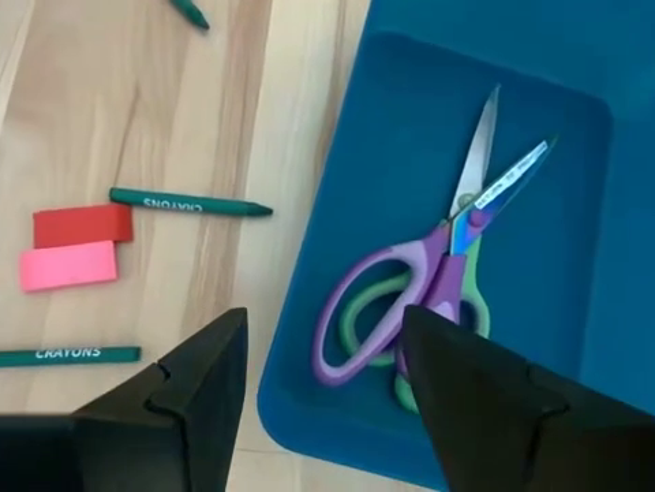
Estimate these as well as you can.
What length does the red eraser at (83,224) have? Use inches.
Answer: 2
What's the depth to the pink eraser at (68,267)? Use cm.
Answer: 23
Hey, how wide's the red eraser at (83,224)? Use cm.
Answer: 2
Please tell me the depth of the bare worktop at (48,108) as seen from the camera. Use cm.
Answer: 25
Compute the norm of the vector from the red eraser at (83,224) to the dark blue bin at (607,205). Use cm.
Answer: 30
